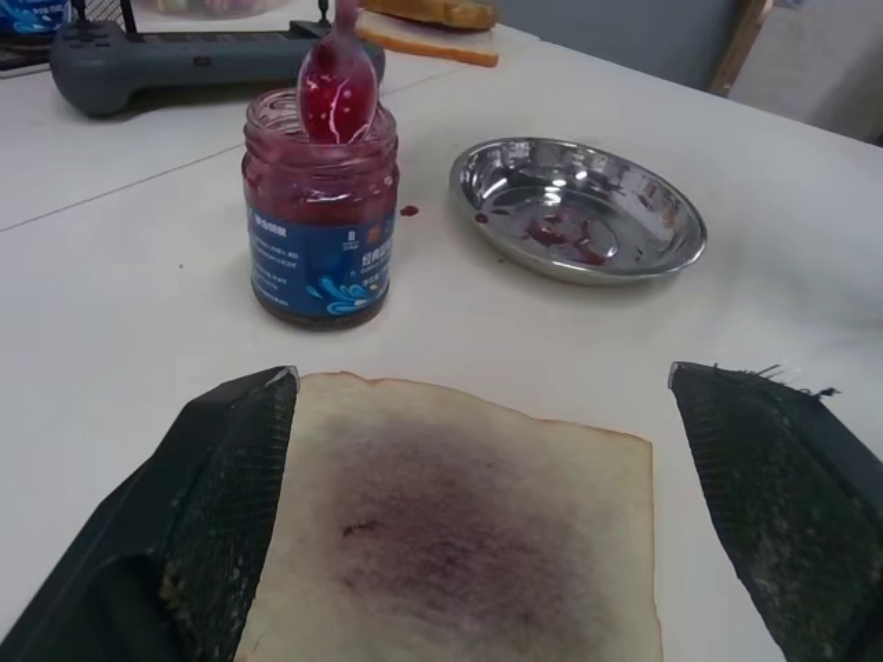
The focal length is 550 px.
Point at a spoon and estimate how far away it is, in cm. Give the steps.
Pixel: (338, 86)
Edges: (300, 72), (374, 72)
Apparent size = 374 - 300 = 74 px
True size ~ 2.4 cm
Depth = focal length * true size / apparent size = 550 * 2.4 / 74 = 17.8 cm
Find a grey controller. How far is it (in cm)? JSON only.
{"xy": [209, 62], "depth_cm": 34.9}
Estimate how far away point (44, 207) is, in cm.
26.1
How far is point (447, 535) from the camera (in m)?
0.156
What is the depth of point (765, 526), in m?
0.074
